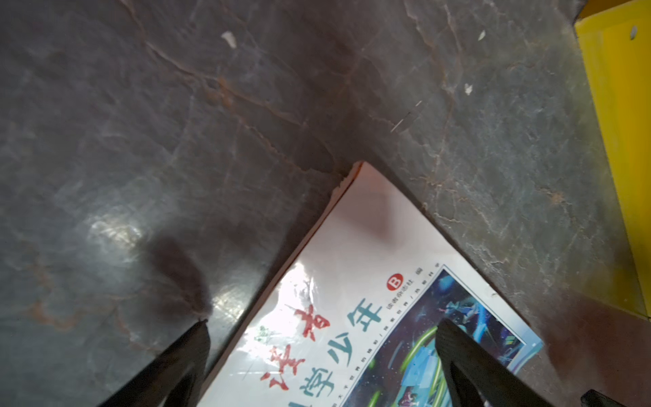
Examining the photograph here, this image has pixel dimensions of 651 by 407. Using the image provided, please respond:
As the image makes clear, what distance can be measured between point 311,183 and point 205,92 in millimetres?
56

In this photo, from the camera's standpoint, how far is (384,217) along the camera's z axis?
0.384ft

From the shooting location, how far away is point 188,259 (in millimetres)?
98

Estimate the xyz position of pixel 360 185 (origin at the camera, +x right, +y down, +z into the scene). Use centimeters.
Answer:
(1.8, -0.7, 10.8)

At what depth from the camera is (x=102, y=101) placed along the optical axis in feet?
0.26

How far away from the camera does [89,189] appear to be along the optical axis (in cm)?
8.2

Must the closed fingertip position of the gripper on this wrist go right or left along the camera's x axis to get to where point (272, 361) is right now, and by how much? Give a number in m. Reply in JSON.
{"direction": "left", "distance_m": 0.025}

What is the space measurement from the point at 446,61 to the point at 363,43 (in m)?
0.05

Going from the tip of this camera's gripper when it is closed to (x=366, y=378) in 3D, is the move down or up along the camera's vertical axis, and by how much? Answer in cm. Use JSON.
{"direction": "down", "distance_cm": 5.3}

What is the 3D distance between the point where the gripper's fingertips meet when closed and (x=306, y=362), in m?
0.04

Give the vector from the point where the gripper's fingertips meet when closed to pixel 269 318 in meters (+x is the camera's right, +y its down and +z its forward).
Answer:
(-0.025, 0.002, 0.017)

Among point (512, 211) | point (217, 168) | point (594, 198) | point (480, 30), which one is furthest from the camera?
point (594, 198)

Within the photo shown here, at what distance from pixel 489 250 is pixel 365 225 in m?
0.13

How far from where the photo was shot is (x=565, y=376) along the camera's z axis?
0.28m

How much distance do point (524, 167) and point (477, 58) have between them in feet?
0.30

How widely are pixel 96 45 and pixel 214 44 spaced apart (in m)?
0.04

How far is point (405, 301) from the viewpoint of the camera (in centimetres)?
14.0

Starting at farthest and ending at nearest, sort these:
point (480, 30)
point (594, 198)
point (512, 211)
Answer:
1. point (594, 198)
2. point (512, 211)
3. point (480, 30)

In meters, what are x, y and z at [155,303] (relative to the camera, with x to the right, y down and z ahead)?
(-0.071, 0.040, 0.096)

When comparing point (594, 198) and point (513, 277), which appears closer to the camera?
point (513, 277)

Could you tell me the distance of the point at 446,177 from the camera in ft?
0.48

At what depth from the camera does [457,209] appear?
156 millimetres

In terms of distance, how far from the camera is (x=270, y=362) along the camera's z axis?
0.382 feet

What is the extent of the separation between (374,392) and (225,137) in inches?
6.65

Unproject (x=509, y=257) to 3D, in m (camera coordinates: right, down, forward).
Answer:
(0.155, 0.043, 0.190)

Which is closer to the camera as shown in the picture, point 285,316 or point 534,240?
point 285,316
